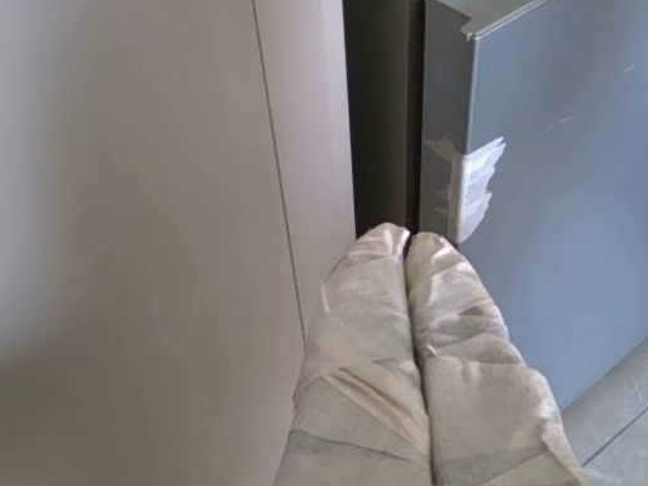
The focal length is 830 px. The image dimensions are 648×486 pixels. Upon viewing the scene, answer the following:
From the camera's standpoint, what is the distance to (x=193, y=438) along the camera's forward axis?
739 mm

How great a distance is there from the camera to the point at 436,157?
24.63 inches

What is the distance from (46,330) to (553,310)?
1.840 ft

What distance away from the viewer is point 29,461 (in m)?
0.61

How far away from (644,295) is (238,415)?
0.61 meters

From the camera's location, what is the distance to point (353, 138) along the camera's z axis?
26.94 inches

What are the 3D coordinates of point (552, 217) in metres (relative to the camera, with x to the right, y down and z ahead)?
(0.203, -0.023, 0.749)

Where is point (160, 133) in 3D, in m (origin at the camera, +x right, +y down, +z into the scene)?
(-0.099, -0.065, 0.509)

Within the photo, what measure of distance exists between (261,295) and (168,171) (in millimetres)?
177

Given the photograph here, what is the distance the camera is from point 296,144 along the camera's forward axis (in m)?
0.60

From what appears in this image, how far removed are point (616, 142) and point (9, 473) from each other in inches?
22.49

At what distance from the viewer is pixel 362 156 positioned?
0.69 metres

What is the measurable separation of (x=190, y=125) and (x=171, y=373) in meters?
0.23

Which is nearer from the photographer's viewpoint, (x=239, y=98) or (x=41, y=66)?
(x=41, y=66)

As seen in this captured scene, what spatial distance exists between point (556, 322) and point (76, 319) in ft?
1.85

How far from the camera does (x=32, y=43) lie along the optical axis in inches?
16.53

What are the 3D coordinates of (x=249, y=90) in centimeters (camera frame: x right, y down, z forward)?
(-4.8, -9.6, 53.9)

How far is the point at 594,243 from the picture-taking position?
0.85m

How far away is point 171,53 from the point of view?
480mm
